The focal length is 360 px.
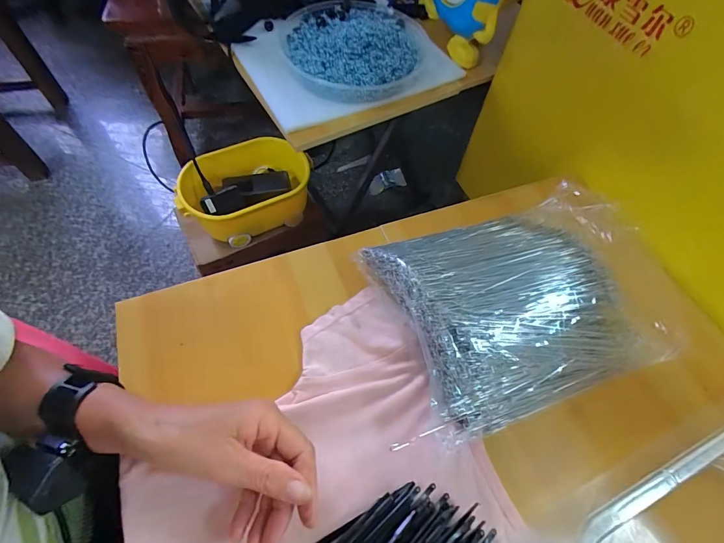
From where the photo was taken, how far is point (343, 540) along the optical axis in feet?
0.894

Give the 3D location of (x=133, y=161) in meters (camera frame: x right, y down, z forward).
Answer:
(-0.722, -0.348, 1.136)

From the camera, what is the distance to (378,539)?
26.7 cm

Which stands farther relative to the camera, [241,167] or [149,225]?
[149,225]

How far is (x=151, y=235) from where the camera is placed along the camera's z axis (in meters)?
1.028

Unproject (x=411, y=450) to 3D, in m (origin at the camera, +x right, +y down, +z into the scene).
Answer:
(0.042, 0.152, 0.305)

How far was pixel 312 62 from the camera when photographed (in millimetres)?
545

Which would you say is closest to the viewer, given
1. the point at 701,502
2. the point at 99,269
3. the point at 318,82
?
the point at 701,502

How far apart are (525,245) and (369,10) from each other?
1.658 ft

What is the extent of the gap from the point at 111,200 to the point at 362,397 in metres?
1.084

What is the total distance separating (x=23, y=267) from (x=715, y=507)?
1.355 meters

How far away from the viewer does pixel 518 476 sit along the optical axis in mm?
430

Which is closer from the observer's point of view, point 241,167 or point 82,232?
point 241,167

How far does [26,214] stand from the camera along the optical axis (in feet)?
3.344

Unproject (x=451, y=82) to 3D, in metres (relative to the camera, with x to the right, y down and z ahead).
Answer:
(0.143, -0.302, 0.576)

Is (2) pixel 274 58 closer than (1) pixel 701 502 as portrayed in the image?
No

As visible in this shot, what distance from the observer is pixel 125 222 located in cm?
103.4

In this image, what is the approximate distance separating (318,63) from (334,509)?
0.553 meters

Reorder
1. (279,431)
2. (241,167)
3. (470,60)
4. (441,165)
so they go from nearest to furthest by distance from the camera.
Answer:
(279,431) → (470,60) → (241,167) → (441,165)

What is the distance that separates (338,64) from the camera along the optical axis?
1.749 ft

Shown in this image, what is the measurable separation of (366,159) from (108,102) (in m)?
0.934

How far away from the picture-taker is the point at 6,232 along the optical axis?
0.984m

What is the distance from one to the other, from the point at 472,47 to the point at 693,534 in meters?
0.660
